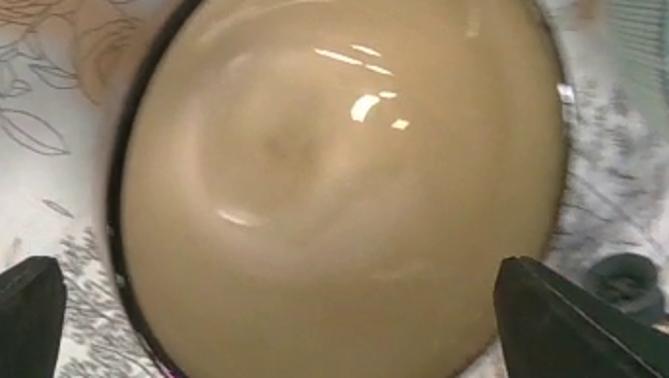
Work out how far the point at (x=578, y=117) is from the camera's viewpoint. In millimeters, please. Tell me briefly. -> Somewhere near 323 millimetres.
Work out how far the point at (x=450, y=66) is from the camera's viewpoint. In millimeters, please. Tell me briefly. -> Somewhere near 225 millimetres.
Work out how far the point at (x=479, y=95) is from the camera's viewpoint. In millimeters, please. Tell me briefly. -> Somewhere near 227 millimetres.
Work out how far the point at (x=510, y=251) is from the camera's viewpoint. In millimeters, please. Tell me briefly. -> Somewhere near 232 millimetres.
Work out how far the point at (x=619, y=247) is from the camera's viewpoint. In millimeters, please. Tell me briefly. -> Somewhere near 354 millimetres.
Work out how far the point at (x=121, y=342) is from the camera's viewpoint. In millimeters, please. Tell me briefly. -> Somewhere near 247 millimetres.
Is the gap between the camera and the point at (x=477, y=97) smaller than 350 millimetres? True or false? -> true
